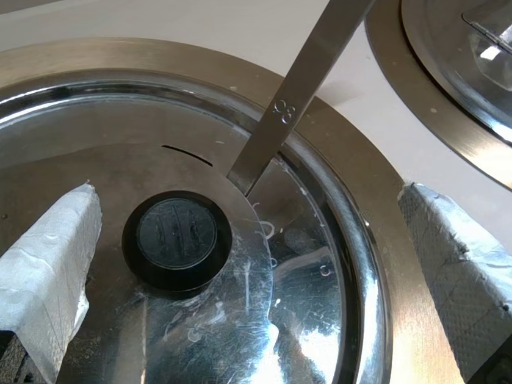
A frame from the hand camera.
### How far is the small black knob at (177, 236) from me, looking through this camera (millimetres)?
The distance between the lens and the small black knob at (177, 236) is 161 millimetres.

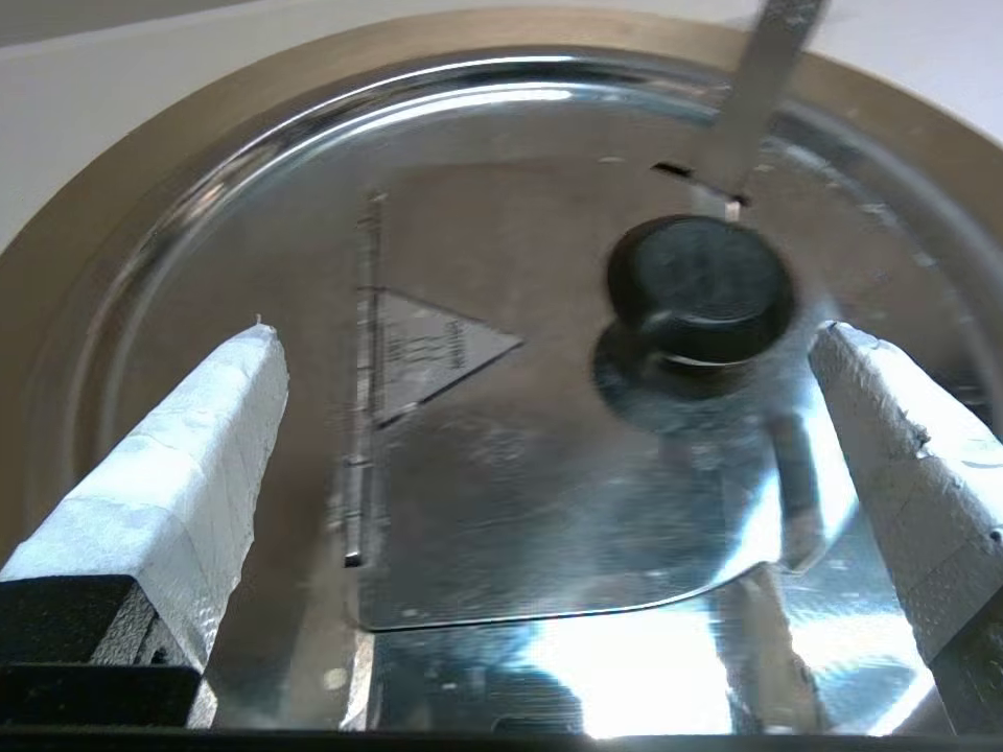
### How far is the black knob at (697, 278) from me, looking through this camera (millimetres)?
The distance between the lens and the black knob at (697, 278) is 149 millimetres.

